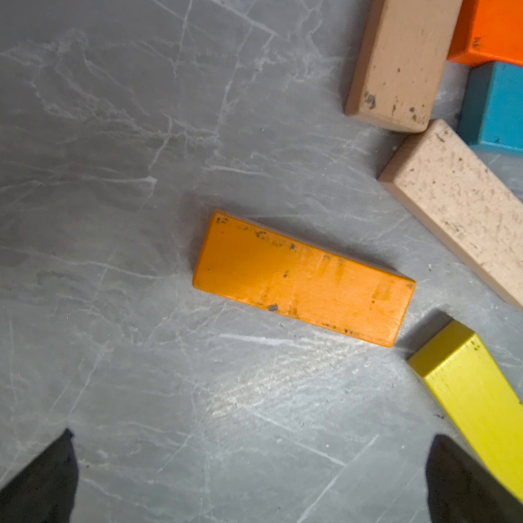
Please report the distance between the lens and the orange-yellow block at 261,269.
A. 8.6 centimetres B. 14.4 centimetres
B. 14.4 centimetres
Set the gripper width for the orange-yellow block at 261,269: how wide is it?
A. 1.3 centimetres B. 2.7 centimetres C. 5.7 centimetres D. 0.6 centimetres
B. 2.7 centimetres
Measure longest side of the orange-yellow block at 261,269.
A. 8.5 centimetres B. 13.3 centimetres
A. 8.5 centimetres
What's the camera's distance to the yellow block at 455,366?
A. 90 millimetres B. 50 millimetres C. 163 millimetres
C. 163 millimetres
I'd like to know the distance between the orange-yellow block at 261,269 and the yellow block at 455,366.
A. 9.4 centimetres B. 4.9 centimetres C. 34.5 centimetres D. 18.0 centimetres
A. 9.4 centimetres
